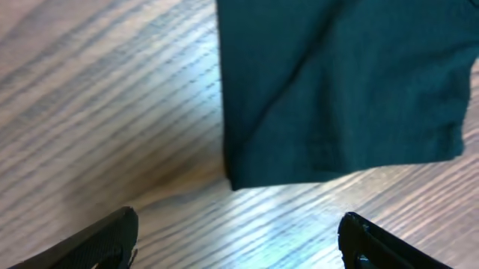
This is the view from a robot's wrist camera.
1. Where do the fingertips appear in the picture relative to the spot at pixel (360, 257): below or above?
above
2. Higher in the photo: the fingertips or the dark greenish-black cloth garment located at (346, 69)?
the dark greenish-black cloth garment located at (346, 69)
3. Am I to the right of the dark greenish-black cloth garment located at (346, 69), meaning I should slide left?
nope
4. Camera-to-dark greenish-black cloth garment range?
5.7 inches
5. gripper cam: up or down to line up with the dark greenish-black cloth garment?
up
